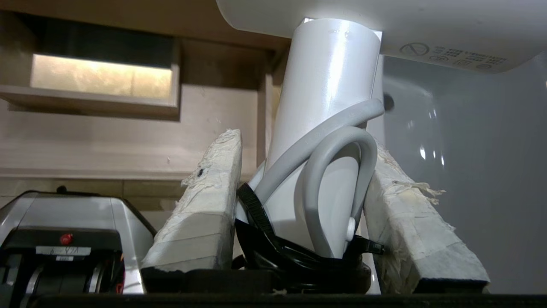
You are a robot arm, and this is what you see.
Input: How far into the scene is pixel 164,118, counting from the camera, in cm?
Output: 74.2
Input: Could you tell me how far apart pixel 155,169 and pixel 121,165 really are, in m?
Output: 0.084
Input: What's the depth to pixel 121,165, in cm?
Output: 70.4
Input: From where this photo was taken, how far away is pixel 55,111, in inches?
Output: 26.6
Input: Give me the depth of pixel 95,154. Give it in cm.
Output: 69.2
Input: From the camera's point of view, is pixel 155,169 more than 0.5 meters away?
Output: Yes
